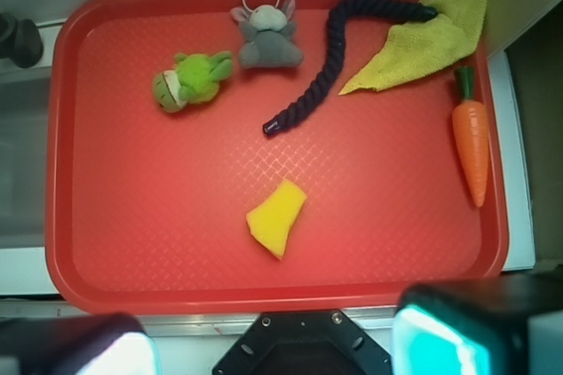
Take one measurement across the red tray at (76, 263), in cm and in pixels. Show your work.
Actual size: about 40.5 cm
Edge pixels: (48, 155), (497, 139)
Size in the image = sqrt((497 - 48)^2 + (155 - 139)^2) = 449 px
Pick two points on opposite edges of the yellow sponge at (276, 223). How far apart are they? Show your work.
Actual size: about 5.4 cm
Edge pixels: (258, 242), (306, 194)
Size in the image = sqrt((306 - 258)^2 + (242 - 194)^2) = 68 px
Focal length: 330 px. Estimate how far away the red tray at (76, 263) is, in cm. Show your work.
Depth = focal length * actual size / size in the image = 330 * 40.5 / 449 = 29.8 cm
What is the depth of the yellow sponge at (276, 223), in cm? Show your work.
Depth = focal length * actual size / size in the image = 330 * 5.4 / 68 = 26.2 cm
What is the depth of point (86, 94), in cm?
30.0
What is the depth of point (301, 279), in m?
0.287
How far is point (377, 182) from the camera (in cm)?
29.6
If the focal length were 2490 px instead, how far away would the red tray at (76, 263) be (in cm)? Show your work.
Depth = focal length * actual size / size in the image = 2490 * 40.5 / 449 = 224.6 cm
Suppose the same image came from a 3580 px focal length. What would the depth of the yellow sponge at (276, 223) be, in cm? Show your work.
Depth = focal length * actual size / size in the image = 3580 * 5.4 / 68 = 284.3 cm
